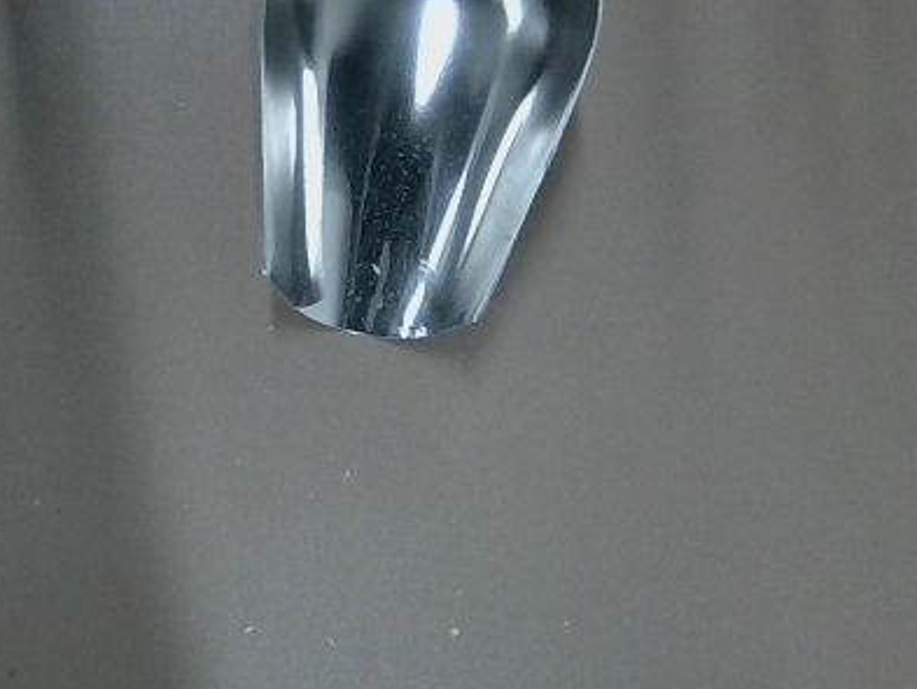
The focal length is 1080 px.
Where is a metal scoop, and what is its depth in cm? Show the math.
Position in the image: (430, 26)
Edge pixels: (265, 59), (585, 71)
Apparent span = √((585 − 265)² + (71 − 59)²) = 320 px
Actual span ≈ 9.5 cm
Distance from the camera = focal length × actual span / apparent span = 1080 × 9.5 / 320 = 32.1 cm
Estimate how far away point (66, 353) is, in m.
0.349
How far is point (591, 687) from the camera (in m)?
0.355
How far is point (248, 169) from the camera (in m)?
0.348
